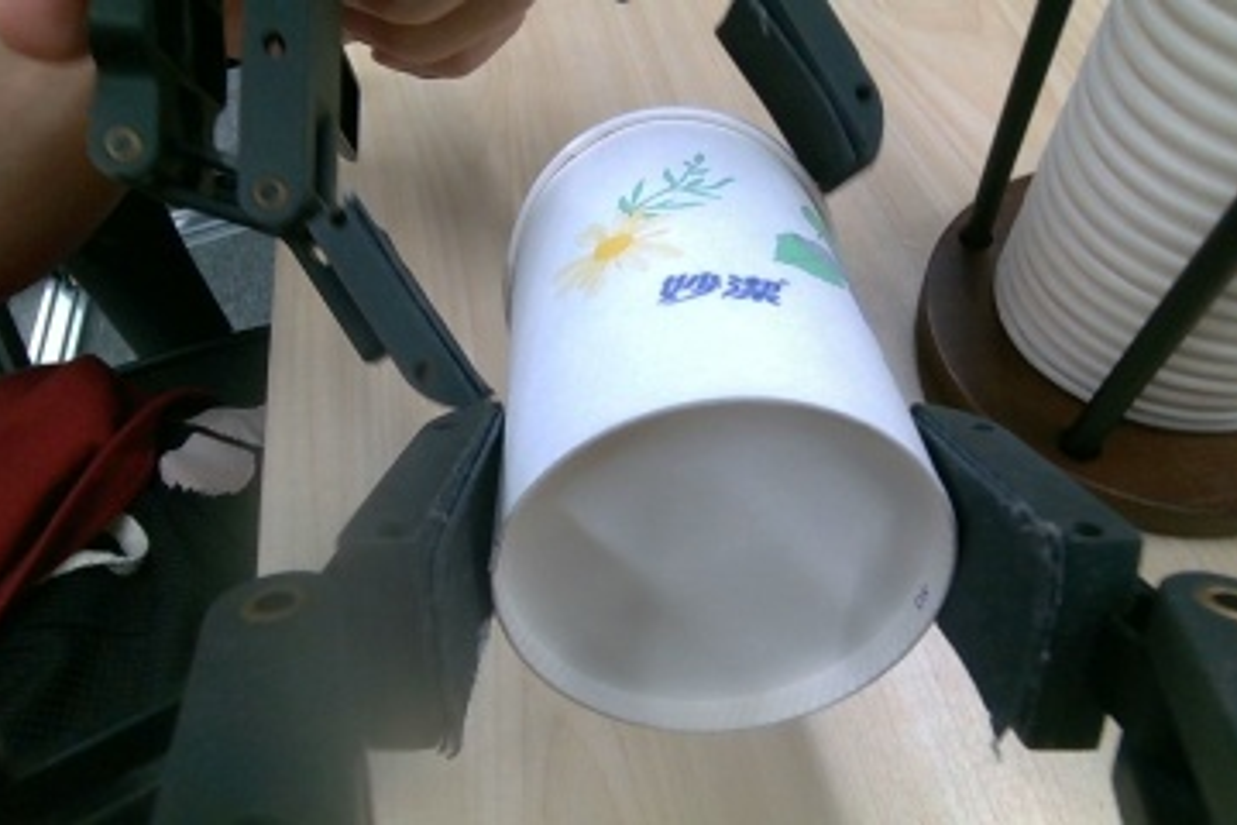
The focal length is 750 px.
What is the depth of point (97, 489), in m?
0.24
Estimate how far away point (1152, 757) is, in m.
0.06
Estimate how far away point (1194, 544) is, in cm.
16.0
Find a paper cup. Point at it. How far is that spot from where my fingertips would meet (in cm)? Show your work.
Where the fingertips would meet: at (700, 455), depth: about 11.2 cm
Paper cup: at (726, 544), depth: about 7.0 cm
Ahead = object depth - fingertip depth = 7.0 - 11.2 = -4.2 cm
Right of the fingertips: about -0.1 cm
Down from the fingertips: about 0.6 cm
Total distance = sqrt(ahead^2 + right^2 + down^2) = sqrt((-4.2)^2 + (-0.1)^2 + 0.6^2) = 4.2 cm
